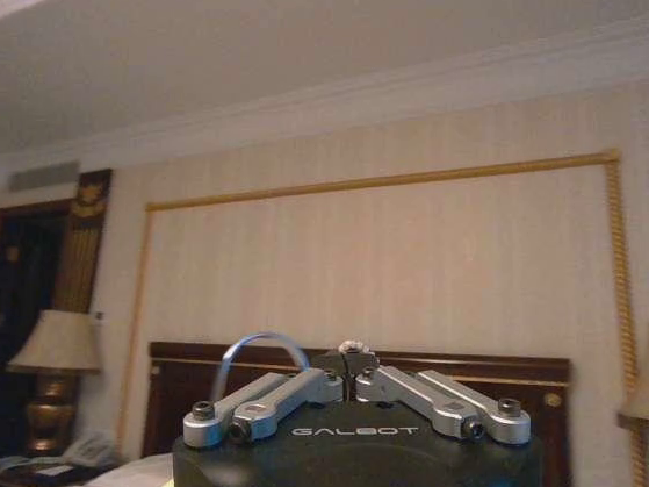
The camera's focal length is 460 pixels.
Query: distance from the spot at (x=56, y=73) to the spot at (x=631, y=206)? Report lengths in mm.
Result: About 2725 mm apart.
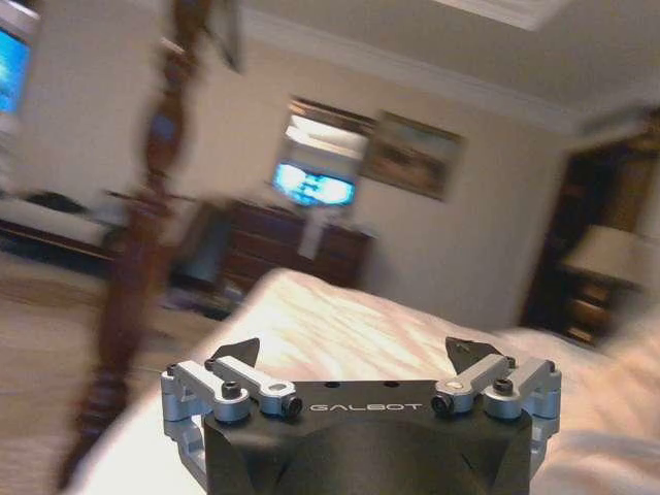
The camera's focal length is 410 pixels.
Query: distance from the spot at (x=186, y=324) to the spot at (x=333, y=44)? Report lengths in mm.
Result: About 2721 mm apart.
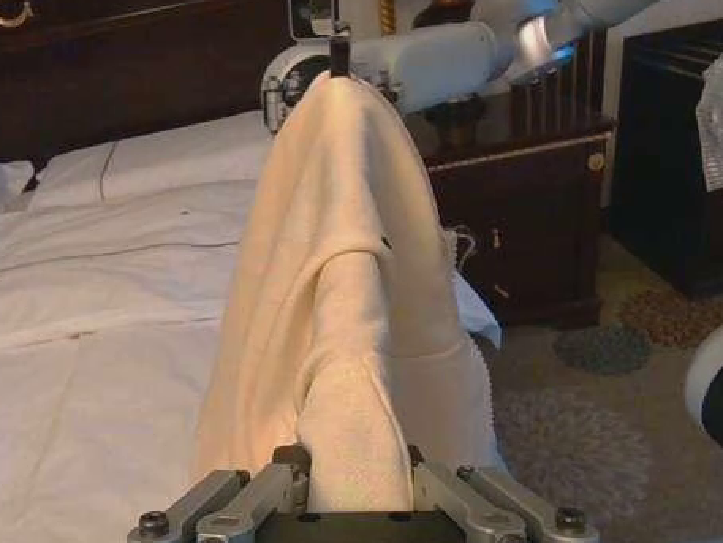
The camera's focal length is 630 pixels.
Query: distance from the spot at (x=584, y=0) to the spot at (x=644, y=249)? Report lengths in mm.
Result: About 1633 mm apart.
